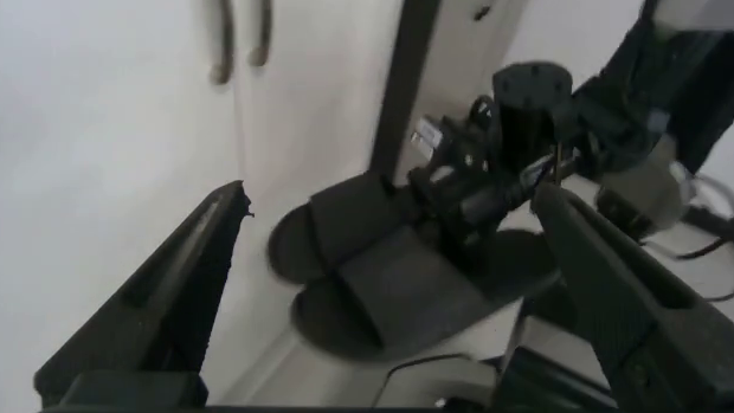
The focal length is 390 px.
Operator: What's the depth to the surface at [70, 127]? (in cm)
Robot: Somewhere near 22.0 cm.
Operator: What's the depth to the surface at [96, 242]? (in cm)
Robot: Maybe 26.0 cm.
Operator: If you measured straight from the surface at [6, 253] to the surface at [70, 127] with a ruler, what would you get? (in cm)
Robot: roughly 8.0 cm
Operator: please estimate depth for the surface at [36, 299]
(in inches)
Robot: 9.3 in, roughly.
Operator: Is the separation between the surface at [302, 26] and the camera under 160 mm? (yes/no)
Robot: no
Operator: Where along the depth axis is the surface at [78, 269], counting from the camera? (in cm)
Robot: 25.5 cm, roughly.
